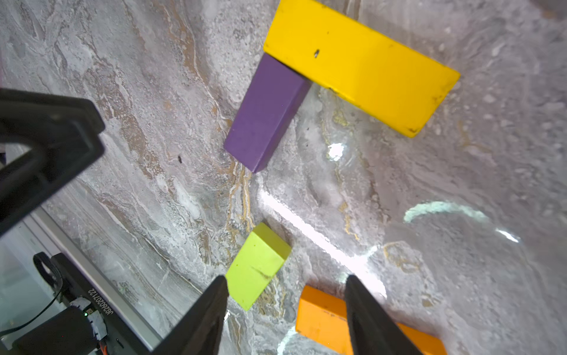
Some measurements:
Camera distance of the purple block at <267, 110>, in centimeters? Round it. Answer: 12 centimeters
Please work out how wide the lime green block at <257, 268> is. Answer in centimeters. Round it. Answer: 3 centimeters
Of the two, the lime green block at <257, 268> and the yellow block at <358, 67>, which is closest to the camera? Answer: The yellow block
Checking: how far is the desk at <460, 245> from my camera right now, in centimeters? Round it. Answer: 11 centimeters
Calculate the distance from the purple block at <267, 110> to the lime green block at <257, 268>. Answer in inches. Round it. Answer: 4 inches
